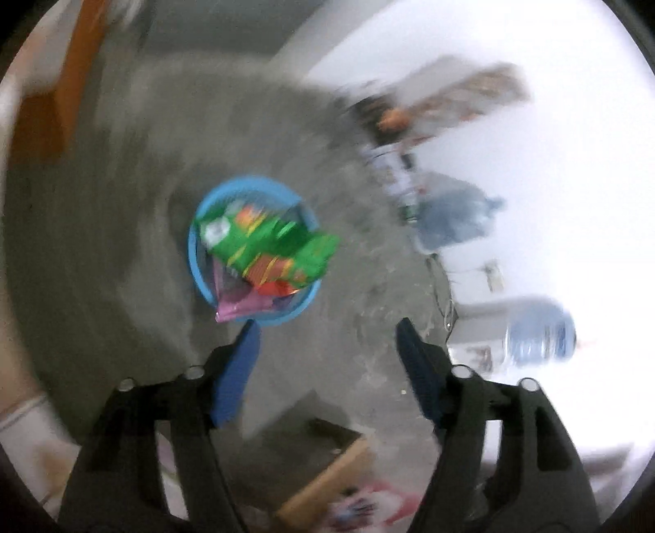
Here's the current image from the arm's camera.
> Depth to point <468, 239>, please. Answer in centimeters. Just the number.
109.4
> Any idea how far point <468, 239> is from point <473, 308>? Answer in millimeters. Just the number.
515
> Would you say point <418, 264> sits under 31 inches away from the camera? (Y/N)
N.
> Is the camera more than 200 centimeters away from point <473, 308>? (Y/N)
N.
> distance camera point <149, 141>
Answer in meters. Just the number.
0.462
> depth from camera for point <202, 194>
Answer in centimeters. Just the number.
55.1
